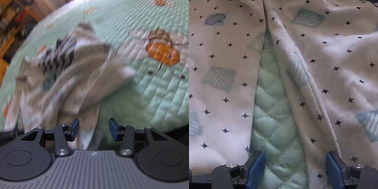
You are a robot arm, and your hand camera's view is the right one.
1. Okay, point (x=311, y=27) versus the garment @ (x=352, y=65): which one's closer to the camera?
the garment @ (x=352, y=65)
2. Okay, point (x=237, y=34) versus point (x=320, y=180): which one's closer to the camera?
point (x=320, y=180)
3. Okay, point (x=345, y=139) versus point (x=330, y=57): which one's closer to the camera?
point (x=345, y=139)
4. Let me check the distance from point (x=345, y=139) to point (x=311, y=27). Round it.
11 cm
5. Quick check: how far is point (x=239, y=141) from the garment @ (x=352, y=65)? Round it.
10 cm
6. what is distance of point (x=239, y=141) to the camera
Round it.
16 cm
